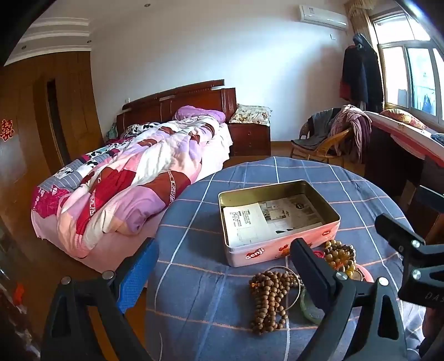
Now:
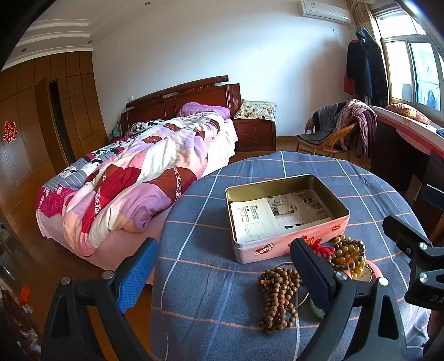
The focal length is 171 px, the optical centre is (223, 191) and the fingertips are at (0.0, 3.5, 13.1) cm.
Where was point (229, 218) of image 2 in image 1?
[221, 223]
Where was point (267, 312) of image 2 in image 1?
[257, 314]
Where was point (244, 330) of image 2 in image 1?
[235, 331]
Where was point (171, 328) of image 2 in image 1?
[165, 329]
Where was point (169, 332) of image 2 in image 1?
[163, 333]
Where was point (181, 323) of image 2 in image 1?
[175, 324]
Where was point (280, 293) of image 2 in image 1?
[271, 296]
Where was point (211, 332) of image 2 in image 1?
[203, 333]
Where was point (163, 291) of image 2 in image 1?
[157, 293]
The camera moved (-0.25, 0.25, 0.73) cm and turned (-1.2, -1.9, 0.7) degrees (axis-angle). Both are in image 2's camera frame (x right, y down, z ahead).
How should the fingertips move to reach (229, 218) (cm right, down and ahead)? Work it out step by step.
In image 1: (221, 223)
Lens distortion: small
Without the rotation = (221, 223) rotated by (1.2, 1.9, -0.7) degrees = (227, 219)
Disparity in x = 227 - 229 = -2 px, too small to triangulate
Depth ≈ 26.2 cm
Right of the camera = (x - centre x) * depth / focal length = (229 - 223) * 26.2 / 171 = 0.9 cm
Down from the camera = (y - centre y) * depth / focal length = (218 - 191) * 26.2 / 171 = 4.1 cm
From the fingertips = (right, down, depth) - fingertips = (0.9, 4.1, 26.2) - (0.0, 3.5, 13.1) = (0.9, 0.6, 13.1) cm
Would closing now pinch that exact spot? no
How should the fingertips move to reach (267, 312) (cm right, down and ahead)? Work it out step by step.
In image 1: (257, 314)
Lens distortion: too large to triangulate
Depth ≈ 15.5 cm
Right of the camera ≈ 4.9 cm
Down from the camera ≈ 13.8 cm
From the fingertips = (right, down, depth) - fingertips = (4.9, 13.8, 15.5) - (0.0, 3.5, 13.1) = (4.9, 10.3, 2.4) cm
Would closing now pinch that exact spot? no
